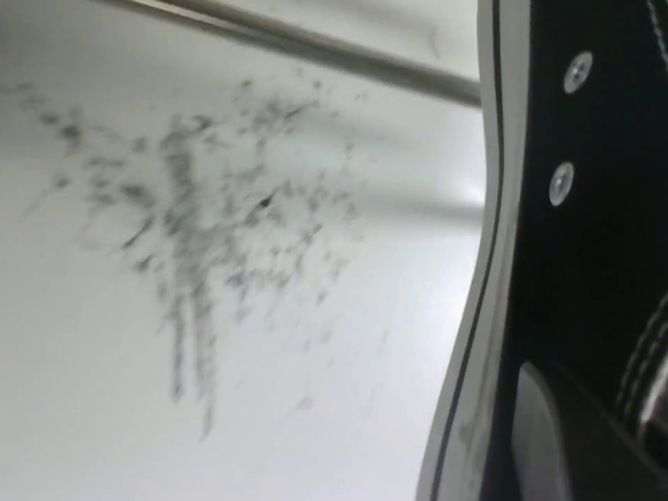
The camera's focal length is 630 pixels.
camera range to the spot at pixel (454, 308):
0.33 m.
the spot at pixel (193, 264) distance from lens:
0.29 m.
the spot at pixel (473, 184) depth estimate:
0.33 m.
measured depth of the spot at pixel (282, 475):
0.30 m.
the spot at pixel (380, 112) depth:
0.32 m.
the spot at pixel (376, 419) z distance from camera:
0.31 m.
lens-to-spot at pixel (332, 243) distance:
0.31 m.
